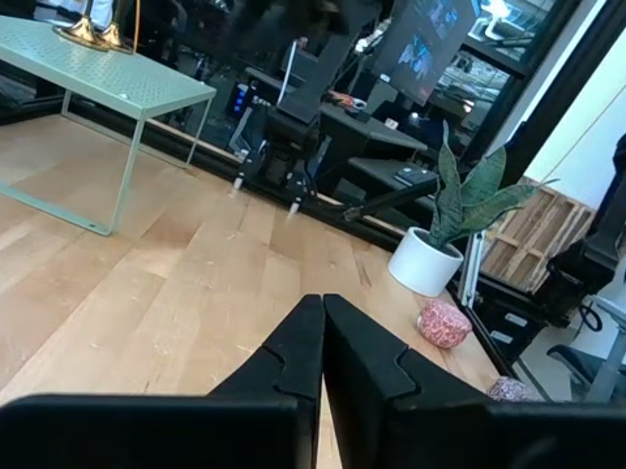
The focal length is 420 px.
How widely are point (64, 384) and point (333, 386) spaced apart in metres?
0.232

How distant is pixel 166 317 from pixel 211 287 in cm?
7.7

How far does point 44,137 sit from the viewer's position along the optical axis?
54.3 cm

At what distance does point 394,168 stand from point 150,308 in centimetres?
103.1

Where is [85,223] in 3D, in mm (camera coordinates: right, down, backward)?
(-230, -11, -408)

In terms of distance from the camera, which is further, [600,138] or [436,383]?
[600,138]

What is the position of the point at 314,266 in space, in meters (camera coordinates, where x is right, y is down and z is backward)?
(0.001, 0.043, -0.576)

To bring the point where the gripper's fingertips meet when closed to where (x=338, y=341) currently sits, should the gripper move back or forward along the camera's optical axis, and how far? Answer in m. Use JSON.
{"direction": "back", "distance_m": 0.027}

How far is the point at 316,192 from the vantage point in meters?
0.798

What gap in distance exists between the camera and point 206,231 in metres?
0.524

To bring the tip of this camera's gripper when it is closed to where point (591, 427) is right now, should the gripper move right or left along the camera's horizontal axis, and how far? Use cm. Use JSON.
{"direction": "right", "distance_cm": 2.2}

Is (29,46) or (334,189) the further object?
(334,189)

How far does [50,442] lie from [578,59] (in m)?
0.887

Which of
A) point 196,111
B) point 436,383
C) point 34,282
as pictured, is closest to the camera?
point 436,383

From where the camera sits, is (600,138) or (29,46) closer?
(29,46)

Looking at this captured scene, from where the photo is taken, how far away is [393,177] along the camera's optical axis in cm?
114.7

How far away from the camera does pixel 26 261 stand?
32.5cm

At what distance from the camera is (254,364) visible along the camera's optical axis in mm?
67

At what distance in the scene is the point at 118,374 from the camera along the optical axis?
0.274 metres

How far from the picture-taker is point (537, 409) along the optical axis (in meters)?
0.036

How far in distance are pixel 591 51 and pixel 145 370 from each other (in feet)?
2.674

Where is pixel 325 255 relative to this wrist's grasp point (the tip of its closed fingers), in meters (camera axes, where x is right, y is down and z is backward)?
(0.015, 0.012, -0.517)

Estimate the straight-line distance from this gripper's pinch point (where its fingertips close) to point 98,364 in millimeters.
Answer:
229

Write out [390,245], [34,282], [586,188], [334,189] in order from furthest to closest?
[586,188]
[334,189]
[390,245]
[34,282]

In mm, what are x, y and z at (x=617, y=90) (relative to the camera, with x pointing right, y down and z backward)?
(1224, -582, -1796)

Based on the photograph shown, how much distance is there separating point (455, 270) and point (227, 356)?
0.445 m

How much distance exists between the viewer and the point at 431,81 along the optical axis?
1.326m
